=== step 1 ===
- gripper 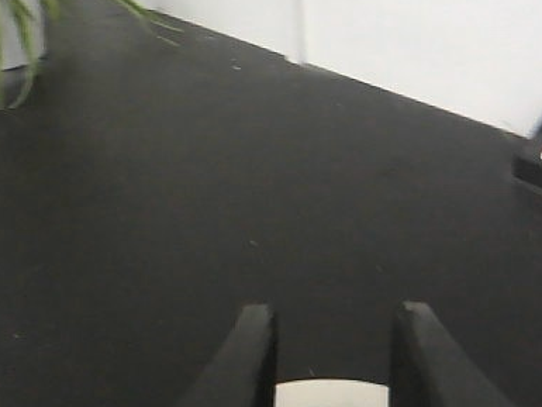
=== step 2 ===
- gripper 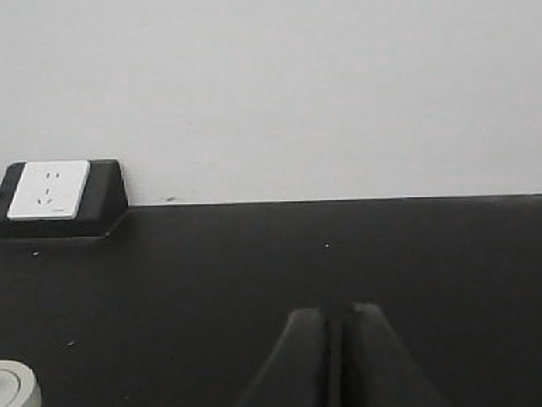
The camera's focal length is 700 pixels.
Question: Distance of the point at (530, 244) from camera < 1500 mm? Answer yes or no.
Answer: Yes

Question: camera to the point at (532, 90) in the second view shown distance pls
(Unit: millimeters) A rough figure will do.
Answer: 801 mm

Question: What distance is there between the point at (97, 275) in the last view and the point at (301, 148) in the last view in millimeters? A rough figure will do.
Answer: 291 mm

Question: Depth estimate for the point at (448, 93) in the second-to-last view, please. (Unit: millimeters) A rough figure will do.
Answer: 821 mm

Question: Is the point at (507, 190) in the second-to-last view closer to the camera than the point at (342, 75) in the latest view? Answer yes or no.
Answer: Yes

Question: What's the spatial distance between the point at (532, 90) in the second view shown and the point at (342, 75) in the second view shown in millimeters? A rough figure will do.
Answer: 229 mm

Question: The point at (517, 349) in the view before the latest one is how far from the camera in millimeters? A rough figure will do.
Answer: 468 mm

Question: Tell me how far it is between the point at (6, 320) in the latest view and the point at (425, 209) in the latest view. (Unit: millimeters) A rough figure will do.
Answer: 485 mm

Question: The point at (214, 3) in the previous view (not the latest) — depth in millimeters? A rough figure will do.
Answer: 1152 mm

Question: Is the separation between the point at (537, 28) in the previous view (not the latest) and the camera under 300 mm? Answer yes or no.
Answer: No

